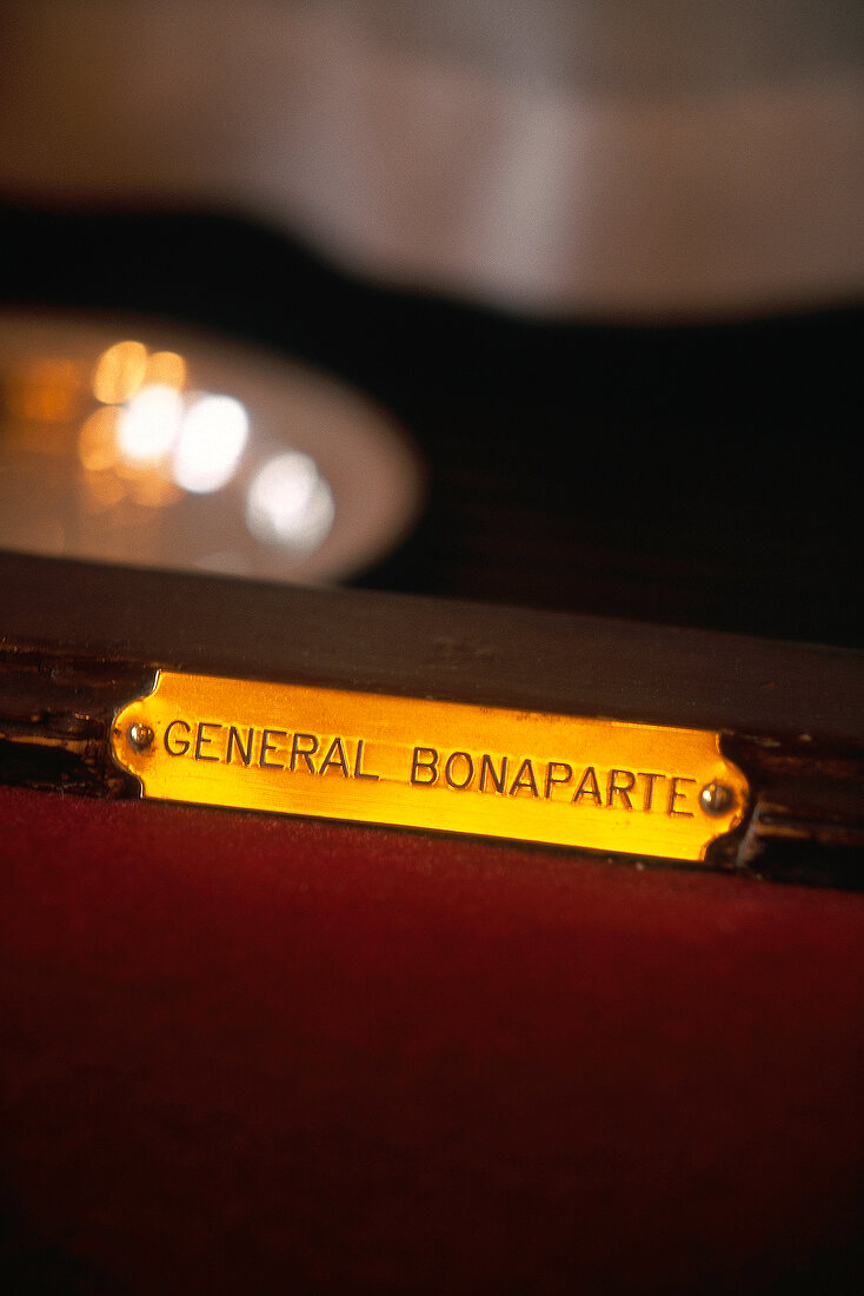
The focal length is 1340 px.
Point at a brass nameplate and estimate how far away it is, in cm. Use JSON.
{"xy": [429, 764], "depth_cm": 15.5}
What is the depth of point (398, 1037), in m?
0.153
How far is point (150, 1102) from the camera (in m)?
0.152
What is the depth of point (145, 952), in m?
0.154
